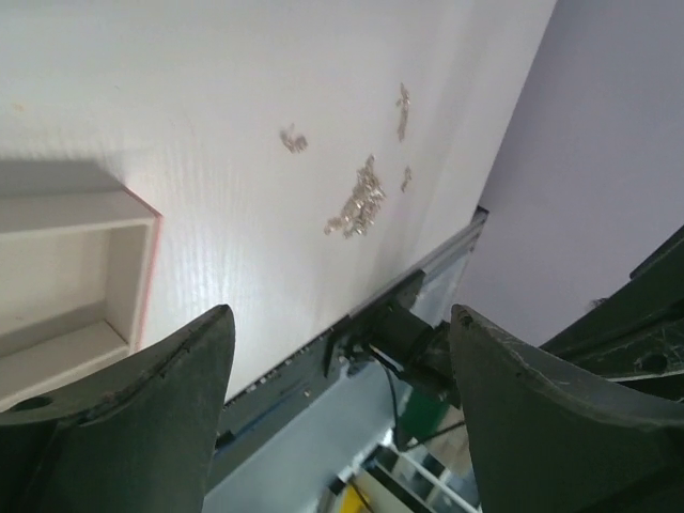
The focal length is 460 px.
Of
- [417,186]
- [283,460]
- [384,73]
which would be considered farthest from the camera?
[283,460]

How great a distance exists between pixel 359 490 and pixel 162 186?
15.559ft

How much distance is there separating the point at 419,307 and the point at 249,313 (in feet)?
1.36

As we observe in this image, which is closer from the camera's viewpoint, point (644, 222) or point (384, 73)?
point (384, 73)

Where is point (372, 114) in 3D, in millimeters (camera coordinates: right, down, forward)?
(24, -110, 357)

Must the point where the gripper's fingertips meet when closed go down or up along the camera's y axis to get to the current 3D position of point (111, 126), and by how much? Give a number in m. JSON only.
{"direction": "up", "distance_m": 0.075}

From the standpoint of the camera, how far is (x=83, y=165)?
199 mm

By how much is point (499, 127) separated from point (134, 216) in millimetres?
535

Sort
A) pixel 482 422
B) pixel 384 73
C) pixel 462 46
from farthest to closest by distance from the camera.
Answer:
pixel 462 46
pixel 384 73
pixel 482 422

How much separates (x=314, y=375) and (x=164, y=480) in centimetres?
44.4

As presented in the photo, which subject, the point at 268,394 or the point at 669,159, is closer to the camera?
the point at 268,394

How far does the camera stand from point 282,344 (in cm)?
43.2

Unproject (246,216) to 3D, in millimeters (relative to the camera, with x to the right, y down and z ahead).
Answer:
(-62, -26, 300)

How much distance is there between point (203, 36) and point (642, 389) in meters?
0.25

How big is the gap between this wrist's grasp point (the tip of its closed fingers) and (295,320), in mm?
285

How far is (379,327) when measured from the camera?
56.1 centimetres

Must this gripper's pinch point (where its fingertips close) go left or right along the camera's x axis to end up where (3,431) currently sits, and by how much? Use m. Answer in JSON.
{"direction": "left", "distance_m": 0.036}

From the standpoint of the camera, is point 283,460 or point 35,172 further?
point 283,460

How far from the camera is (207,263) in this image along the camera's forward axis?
0.29m

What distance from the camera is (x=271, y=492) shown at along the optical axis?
0.61m

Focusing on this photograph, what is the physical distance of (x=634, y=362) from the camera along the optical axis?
7.46 inches

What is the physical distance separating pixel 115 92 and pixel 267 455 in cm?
45.8

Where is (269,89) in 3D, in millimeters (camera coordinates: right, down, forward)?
(-41, -95, 261)

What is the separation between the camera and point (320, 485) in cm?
80.8

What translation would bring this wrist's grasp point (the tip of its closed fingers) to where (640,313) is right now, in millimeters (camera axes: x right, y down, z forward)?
(127, 6, 43)

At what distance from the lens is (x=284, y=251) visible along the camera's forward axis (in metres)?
0.35

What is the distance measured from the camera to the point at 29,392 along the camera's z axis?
0.20m
